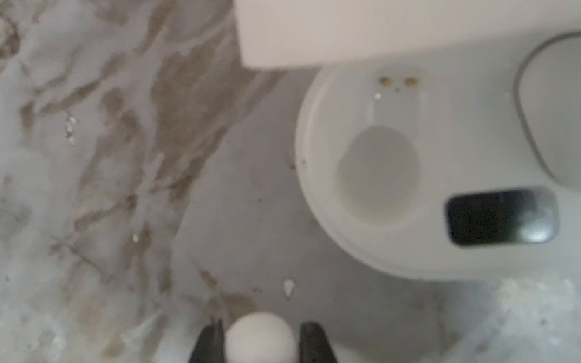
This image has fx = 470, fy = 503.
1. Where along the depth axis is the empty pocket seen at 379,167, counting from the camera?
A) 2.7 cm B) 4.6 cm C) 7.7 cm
C
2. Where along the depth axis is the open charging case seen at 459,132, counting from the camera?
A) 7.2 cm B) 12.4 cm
A
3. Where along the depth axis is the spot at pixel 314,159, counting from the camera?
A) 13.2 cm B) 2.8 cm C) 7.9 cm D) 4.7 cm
C
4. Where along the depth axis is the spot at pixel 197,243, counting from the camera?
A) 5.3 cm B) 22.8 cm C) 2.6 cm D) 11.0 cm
D
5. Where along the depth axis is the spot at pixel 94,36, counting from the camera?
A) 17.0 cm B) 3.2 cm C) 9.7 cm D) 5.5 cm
C
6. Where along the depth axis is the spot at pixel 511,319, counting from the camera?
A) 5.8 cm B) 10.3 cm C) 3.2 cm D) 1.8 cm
B
